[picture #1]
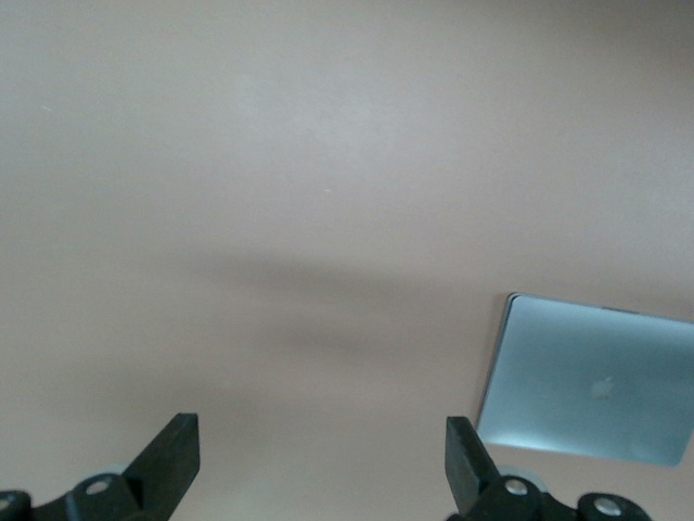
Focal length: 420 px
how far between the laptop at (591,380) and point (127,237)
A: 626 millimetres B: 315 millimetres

A: 626 millimetres

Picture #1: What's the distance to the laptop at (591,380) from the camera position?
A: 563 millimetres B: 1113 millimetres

A: 563 millimetres

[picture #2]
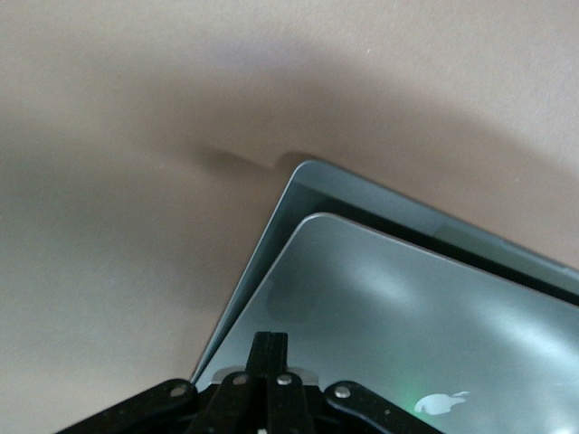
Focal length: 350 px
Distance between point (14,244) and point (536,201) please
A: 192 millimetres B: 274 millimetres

B: 274 millimetres

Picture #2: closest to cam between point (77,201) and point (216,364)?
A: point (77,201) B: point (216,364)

A: point (77,201)

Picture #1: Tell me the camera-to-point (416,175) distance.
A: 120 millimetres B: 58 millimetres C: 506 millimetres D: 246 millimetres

C: 506 millimetres

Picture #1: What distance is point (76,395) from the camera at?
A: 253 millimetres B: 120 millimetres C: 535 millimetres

C: 535 millimetres

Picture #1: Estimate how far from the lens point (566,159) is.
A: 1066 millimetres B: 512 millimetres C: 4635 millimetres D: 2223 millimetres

B: 512 millimetres

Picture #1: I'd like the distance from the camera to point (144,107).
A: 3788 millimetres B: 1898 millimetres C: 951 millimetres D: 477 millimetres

D: 477 millimetres

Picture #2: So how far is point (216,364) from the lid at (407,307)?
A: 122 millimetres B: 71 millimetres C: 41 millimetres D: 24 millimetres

A: 122 millimetres

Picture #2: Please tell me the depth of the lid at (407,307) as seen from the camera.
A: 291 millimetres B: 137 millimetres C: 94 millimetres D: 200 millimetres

D: 200 millimetres

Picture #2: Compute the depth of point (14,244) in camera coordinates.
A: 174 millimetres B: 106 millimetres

A: 174 millimetres

